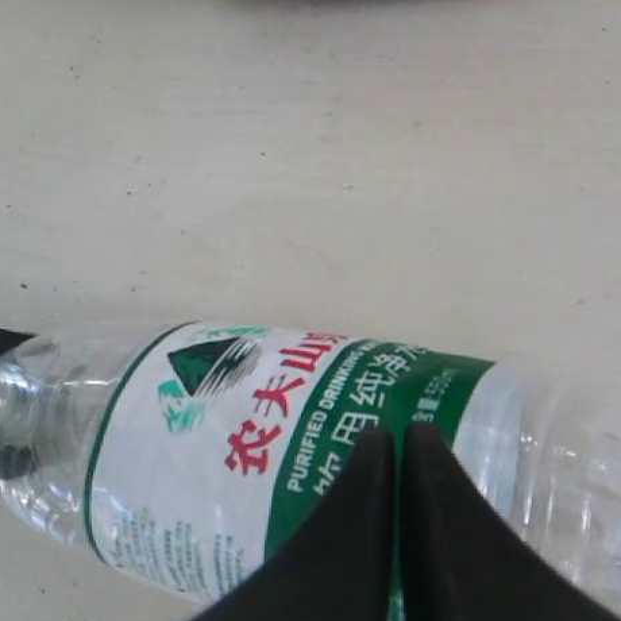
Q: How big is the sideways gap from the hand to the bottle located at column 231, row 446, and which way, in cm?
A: About 3.5 cm to the left, I think.
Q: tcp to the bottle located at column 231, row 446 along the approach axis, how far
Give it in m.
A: The bottle located at column 231, row 446 is 0.018 m ahead.
